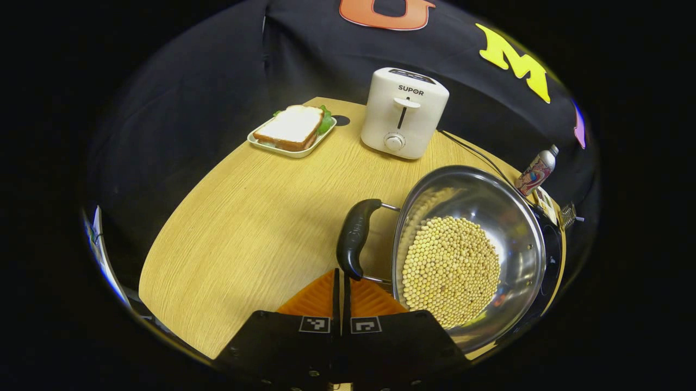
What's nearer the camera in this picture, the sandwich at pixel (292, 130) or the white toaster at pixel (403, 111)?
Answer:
the white toaster
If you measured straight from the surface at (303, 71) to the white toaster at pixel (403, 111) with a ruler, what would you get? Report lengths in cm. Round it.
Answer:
45cm
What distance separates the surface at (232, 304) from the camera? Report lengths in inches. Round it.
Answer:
5in
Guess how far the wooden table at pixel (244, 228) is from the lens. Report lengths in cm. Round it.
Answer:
18cm
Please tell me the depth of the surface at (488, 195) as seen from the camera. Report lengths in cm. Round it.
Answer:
19cm
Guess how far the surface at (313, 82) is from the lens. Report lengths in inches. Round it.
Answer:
18in
